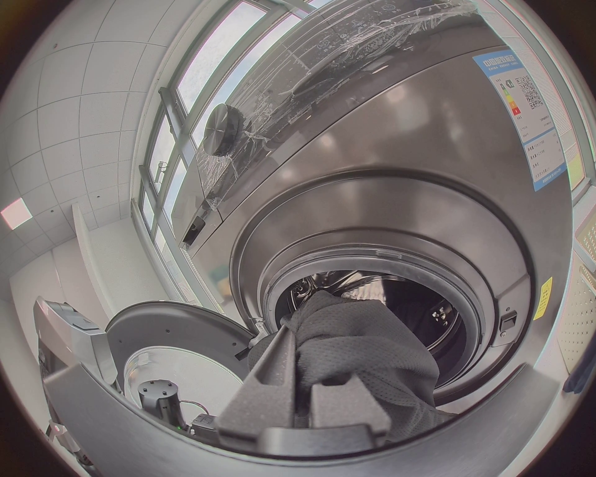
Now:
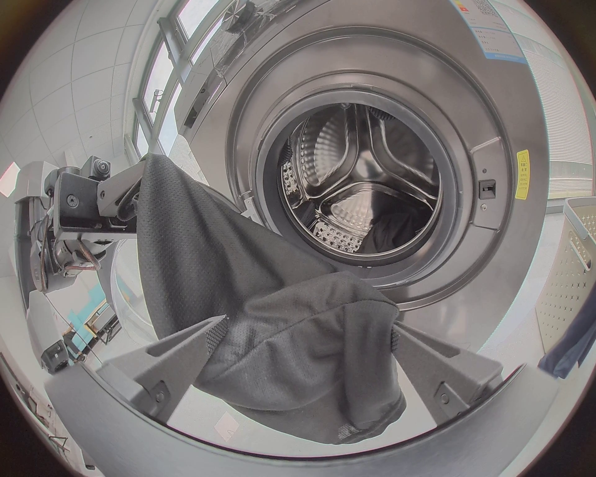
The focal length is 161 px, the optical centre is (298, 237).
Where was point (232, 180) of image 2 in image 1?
[240, 306]
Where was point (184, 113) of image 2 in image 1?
[183, 228]
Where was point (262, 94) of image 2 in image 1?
[264, 241]
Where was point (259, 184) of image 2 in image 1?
[271, 319]
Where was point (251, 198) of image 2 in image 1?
[262, 323]
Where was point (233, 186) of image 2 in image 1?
[242, 310]
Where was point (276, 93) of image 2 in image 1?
[280, 243]
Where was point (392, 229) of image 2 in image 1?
[409, 324]
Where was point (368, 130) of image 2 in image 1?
hidden
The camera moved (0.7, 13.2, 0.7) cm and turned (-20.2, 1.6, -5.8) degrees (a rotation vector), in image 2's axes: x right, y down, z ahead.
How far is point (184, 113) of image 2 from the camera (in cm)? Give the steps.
Match in image 1: (183, 228)
Lens distortion: too large to triangulate
Depth by eye ≈ 24.3 cm
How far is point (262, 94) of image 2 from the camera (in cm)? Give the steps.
Match in image 1: (264, 241)
Lens distortion: too large to triangulate
Depth by eye ≈ 17.6 cm
